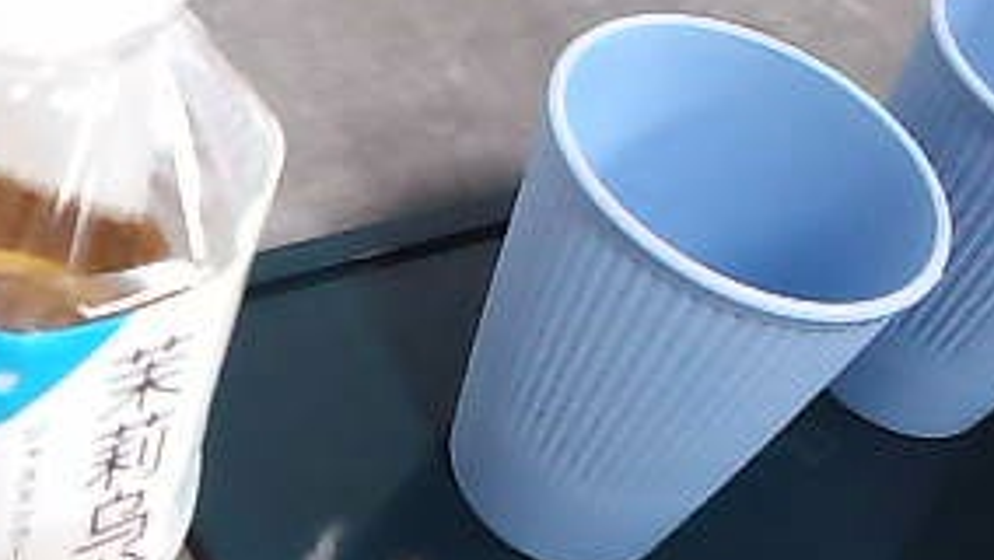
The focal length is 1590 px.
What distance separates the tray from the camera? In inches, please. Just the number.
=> 15.5
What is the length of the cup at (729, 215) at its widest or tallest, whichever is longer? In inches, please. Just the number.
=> 4.7
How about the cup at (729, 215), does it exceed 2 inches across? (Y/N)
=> Y
